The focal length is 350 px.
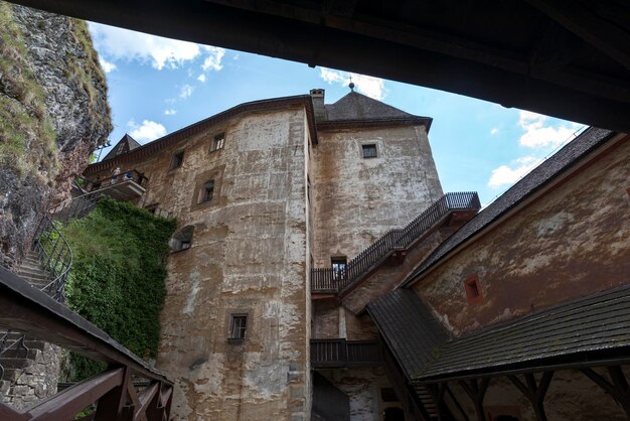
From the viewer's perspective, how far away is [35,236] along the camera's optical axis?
9664 mm

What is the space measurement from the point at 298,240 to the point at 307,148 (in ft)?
19.5

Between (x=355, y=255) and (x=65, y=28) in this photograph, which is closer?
(x=65, y=28)

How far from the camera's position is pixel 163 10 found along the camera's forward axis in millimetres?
2109

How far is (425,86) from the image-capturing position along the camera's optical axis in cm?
253

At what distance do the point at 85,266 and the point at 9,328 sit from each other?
1149 centimetres

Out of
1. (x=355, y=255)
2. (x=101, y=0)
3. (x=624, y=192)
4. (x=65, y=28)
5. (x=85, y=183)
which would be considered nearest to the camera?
(x=101, y=0)

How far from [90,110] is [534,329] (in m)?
13.8

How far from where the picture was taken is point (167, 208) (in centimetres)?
1736

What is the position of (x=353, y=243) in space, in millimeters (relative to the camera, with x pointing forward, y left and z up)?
(18438, -2018, -1704)

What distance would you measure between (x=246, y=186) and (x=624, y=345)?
13636 mm

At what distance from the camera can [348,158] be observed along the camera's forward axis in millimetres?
21484

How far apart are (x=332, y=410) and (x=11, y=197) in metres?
11.4

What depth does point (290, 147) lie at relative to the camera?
16828mm

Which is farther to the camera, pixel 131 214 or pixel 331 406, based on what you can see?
pixel 131 214

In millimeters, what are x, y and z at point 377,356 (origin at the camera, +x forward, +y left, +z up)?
(12727, -2262, -5229)

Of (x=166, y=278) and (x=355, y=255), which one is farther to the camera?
(x=355, y=255)

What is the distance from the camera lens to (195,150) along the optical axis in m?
18.8

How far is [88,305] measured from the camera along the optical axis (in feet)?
36.2

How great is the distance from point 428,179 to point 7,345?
60.3ft

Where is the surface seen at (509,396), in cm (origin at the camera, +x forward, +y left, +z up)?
(835, -459, -438)

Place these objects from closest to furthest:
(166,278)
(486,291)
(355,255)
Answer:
(486,291) → (166,278) → (355,255)

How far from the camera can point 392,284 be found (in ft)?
48.8
